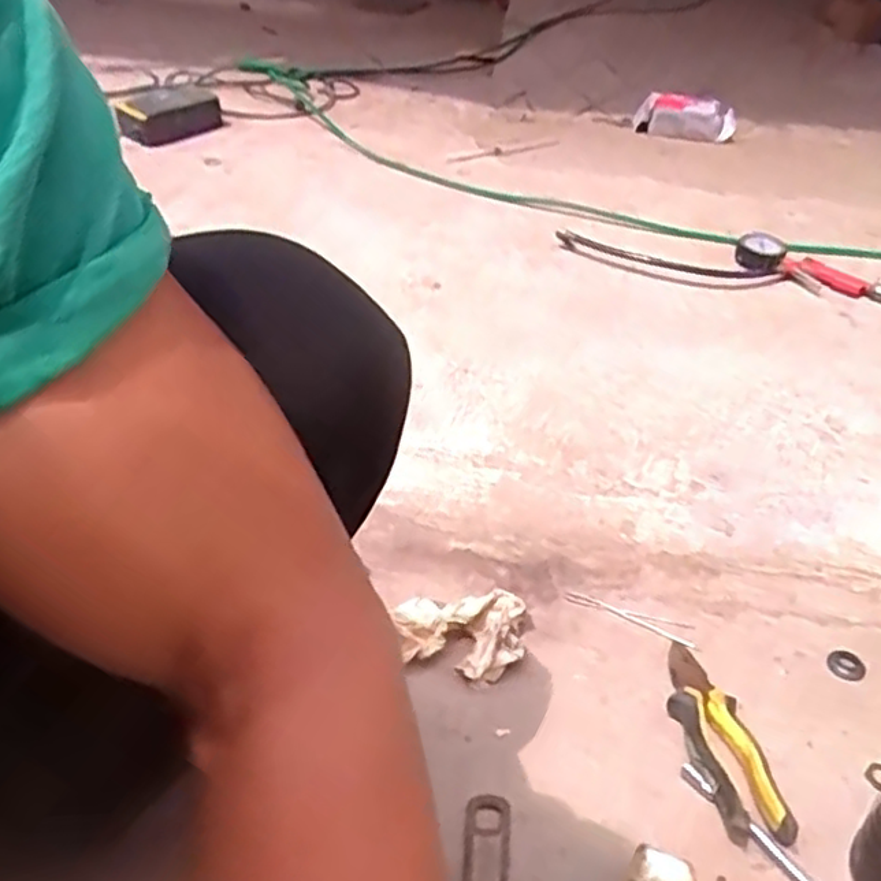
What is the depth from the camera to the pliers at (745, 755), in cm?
63.0
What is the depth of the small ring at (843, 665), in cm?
72.5
